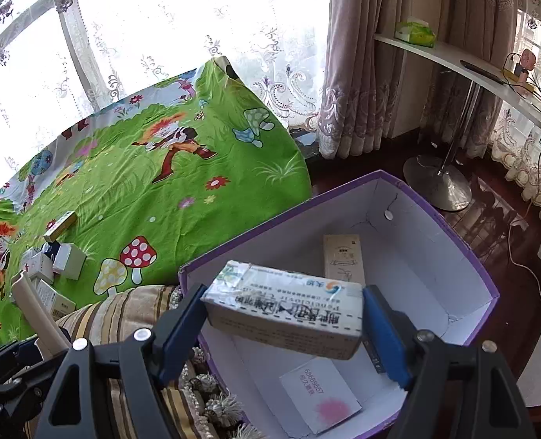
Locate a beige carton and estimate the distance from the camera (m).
(343, 256), 0.31 meters

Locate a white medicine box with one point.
(286, 309)

